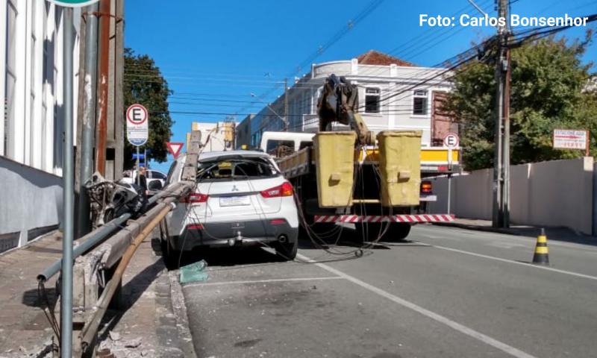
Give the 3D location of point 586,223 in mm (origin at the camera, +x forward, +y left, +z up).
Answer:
(18422, -8736, -1348)

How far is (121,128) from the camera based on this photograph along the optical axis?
24.9ft

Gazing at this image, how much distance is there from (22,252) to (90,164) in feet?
16.0

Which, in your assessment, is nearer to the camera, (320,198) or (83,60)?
(83,60)

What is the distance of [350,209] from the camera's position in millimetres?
12180

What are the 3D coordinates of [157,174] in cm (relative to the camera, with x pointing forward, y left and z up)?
(3161, 737, 25)

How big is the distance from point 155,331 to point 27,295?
2.06 m

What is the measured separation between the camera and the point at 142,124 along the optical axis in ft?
47.6

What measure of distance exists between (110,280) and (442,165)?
30.4ft

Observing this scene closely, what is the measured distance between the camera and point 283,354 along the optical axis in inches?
205

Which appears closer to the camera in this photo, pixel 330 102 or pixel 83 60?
pixel 83 60

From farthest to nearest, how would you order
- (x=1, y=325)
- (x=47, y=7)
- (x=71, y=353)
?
(x=47, y=7) → (x=1, y=325) → (x=71, y=353)

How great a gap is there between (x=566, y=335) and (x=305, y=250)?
710 cm

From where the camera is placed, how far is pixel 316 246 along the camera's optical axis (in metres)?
12.9

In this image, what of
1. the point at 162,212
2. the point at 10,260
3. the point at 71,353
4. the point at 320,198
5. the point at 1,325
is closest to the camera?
the point at 71,353

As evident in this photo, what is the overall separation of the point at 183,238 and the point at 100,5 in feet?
11.7

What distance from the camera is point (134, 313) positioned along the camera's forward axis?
21.1 feet

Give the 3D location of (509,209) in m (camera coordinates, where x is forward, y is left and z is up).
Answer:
(22.36, -7.77, -1.11)

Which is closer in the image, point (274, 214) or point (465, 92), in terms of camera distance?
point (274, 214)

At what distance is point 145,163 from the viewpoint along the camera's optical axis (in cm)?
3538

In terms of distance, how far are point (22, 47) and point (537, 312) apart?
9941 mm

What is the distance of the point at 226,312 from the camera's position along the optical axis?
676 cm

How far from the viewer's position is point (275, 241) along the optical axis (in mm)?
9633
